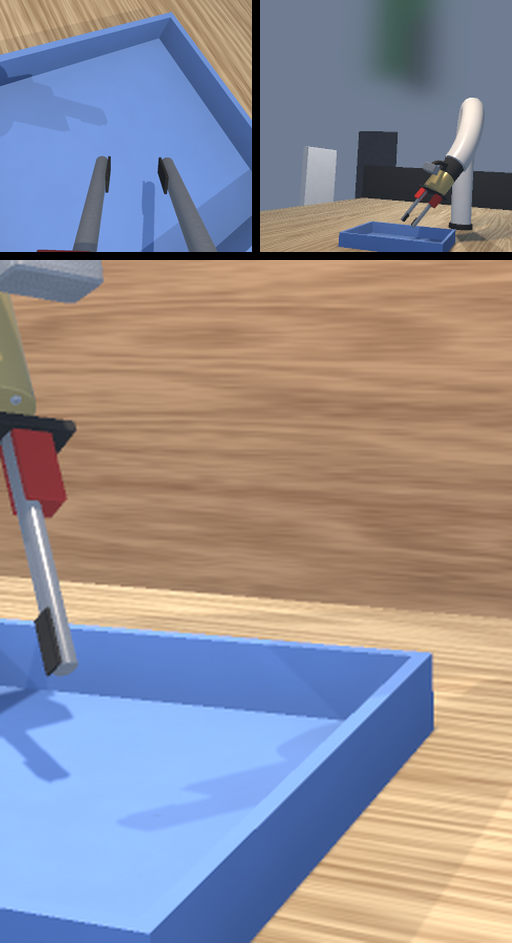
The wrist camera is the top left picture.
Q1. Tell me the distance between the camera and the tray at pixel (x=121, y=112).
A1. 229 mm

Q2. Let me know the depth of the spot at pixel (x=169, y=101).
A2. 251 mm

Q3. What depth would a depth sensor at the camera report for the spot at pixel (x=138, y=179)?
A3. 207 mm

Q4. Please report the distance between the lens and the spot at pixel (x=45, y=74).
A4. 222 mm

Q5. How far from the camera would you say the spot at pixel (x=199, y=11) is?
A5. 335 mm

